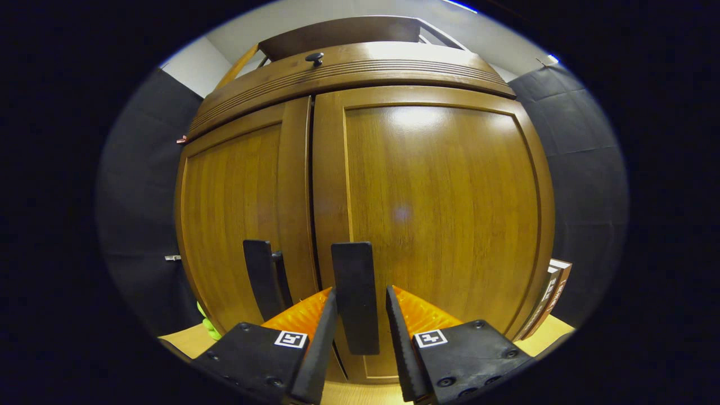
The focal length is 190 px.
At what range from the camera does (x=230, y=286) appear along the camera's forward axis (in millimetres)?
171

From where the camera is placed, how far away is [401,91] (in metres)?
0.154

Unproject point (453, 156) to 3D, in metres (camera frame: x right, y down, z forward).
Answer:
(0.087, -0.053, 0.148)

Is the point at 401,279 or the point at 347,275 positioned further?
the point at 401,279

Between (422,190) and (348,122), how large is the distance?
0.104 metres

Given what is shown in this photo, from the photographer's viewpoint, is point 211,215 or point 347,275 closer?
point 347,275

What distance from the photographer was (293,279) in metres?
0.162

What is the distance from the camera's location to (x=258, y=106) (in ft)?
0.571

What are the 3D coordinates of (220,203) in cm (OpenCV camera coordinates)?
(-17.5, -0.4, 17.5)

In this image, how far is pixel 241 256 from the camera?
16.9 cm

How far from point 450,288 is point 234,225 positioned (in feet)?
0.809

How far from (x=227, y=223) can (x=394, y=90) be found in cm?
25.9

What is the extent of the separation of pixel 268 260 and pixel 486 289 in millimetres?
216

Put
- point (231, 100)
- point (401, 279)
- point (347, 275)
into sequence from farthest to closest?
1. point (231, 100)
2. point (401, 279)
3. point (347, 275)

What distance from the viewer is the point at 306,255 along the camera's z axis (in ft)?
0.528

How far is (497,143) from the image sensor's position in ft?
0.461

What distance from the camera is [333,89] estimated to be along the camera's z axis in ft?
0.551

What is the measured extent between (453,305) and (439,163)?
16.3 centimetres

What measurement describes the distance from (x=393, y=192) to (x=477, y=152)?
99mm

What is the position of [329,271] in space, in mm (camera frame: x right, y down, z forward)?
(-29, 69, 155)

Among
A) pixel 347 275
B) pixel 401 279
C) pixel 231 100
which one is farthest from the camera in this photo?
pixel 231 100

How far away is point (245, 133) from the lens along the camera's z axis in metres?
0.174
